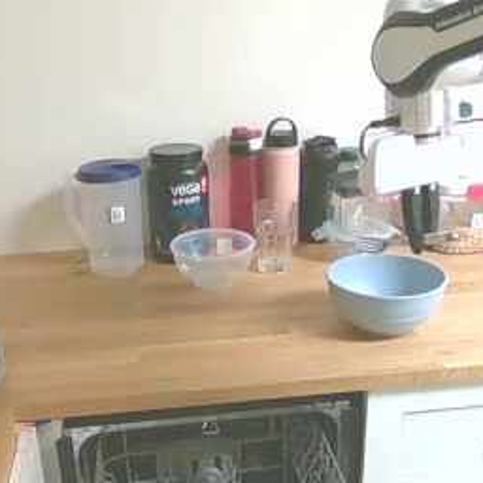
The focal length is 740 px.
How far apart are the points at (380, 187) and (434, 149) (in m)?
0.110
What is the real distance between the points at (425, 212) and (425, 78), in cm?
25.3
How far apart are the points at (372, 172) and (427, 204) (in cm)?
11.9
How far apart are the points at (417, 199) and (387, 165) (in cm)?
8.2
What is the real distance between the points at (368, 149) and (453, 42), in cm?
20.6
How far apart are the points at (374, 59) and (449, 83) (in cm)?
9.6
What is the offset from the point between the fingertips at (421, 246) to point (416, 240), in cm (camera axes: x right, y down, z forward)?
-1.1, -0.8, -0.9
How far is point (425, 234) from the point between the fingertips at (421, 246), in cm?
1.8
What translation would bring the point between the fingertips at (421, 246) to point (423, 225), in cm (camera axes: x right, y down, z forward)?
-0.4, -2.8, -2.0
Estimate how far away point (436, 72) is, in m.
0.857
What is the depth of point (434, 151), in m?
1.036
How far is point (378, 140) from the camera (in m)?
0.988
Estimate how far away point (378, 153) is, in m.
0.990
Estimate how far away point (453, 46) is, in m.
0.813
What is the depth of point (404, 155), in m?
1.015
